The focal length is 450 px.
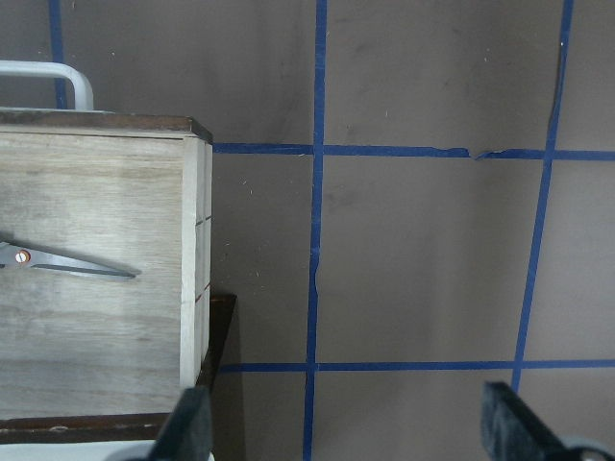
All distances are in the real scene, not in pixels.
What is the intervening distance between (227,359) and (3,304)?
0.23m

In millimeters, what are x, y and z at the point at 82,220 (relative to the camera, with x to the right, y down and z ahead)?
(-168, -9, 332)

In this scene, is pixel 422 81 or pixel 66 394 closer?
pixel 66 394

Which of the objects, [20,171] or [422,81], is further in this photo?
[422,81]

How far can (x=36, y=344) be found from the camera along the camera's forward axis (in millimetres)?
339

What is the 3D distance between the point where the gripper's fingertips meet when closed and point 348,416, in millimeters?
386

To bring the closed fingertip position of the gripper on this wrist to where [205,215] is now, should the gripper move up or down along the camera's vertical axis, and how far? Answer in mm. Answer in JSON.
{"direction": "up", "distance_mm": 70}

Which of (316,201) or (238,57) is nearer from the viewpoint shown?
(238,57)

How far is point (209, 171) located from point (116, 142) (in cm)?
6.8

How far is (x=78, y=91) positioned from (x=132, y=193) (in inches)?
3.07

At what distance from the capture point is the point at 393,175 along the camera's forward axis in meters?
0.45

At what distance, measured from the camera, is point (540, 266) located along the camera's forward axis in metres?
0.48

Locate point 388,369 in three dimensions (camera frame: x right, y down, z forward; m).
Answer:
(0.090, 0.154, 0.503)

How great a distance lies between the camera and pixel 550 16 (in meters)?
0.43

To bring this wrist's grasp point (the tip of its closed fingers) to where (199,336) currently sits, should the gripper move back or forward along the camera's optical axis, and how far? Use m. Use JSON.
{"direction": "forward", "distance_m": 0.165}

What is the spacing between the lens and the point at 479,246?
1.562 feet

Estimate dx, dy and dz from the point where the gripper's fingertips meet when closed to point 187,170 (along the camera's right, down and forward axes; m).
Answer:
(-0.090, -0.098, 0.127)

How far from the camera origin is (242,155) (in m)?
0.44

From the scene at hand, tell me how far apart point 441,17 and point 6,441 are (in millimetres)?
487

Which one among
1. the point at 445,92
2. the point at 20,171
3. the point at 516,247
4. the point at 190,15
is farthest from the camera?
the point at 516,247

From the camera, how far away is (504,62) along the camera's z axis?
435 millimetres

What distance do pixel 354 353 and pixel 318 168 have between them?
0.21 m

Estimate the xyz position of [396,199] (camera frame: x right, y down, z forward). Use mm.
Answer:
(90, -34, 459)

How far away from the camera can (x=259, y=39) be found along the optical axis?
417mm

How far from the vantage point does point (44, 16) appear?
402mm

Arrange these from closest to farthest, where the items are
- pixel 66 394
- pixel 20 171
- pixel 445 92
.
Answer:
pixel 20 171 < pixel 66 394 < pixel 445 92

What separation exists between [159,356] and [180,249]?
8.7cm
